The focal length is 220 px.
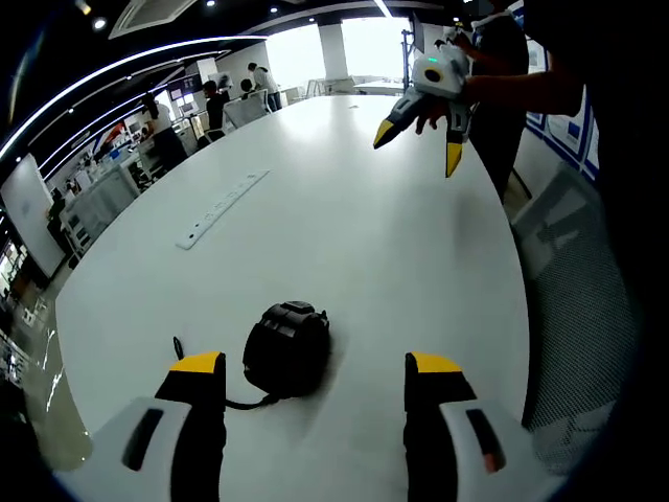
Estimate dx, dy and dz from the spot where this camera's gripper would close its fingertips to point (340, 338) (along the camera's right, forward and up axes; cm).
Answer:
(1.1, 11.8, -2.9)

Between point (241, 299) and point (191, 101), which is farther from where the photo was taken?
point (191, 101)

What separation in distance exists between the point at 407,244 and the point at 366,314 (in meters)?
0.13

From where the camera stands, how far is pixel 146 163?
2191 mm

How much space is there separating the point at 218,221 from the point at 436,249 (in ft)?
1.33

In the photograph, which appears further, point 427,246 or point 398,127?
point 427,246

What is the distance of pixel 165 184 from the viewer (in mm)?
657

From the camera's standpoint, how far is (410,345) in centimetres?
21.7

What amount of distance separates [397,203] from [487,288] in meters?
0.22

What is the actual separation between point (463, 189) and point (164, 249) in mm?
655

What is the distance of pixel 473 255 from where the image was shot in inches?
11.18

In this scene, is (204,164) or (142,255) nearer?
(142,255)

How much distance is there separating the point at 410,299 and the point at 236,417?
0.797 ft

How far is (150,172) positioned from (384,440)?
3683 millimetres

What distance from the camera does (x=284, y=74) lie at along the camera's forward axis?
3914mm

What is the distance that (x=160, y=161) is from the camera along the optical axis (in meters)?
2.28

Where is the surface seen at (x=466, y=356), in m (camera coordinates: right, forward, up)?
(0.156, 0.194, -0.109)

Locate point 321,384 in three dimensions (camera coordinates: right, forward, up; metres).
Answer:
(-0.005, 0.201, -0.128)

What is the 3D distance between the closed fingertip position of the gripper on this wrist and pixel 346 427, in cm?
11.6

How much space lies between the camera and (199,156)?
0.81 metres

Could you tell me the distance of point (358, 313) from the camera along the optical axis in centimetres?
25.2

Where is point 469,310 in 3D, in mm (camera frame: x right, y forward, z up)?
(178, 230, -64)

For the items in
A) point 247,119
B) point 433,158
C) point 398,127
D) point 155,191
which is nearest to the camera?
point 398,127

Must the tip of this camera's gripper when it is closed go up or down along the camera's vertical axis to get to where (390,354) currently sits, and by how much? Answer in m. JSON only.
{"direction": "down", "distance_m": 0.043}

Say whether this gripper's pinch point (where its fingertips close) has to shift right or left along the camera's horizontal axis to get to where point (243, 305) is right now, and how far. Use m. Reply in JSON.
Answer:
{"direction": "left", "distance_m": 0.114}

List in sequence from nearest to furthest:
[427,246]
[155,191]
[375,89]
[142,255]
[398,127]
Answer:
[398,127] < [427,246] < [142,255] < [155,191] < [375,89]

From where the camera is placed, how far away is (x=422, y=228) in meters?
0.33
